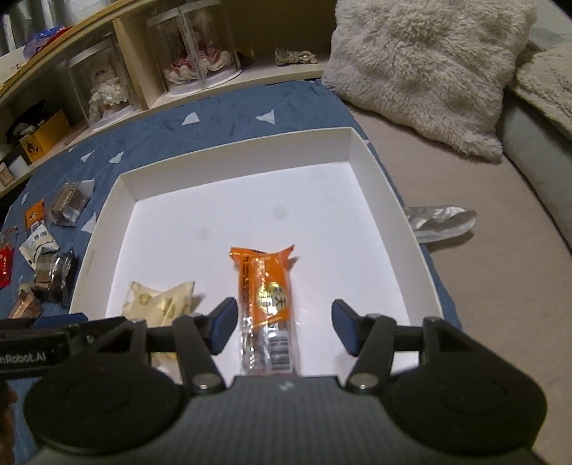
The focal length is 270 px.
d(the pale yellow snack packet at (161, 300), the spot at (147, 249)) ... 9.8 cm
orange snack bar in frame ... yes
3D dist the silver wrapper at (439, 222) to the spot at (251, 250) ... 20.8 cm
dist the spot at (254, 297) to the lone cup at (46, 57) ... not in view
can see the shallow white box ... yes
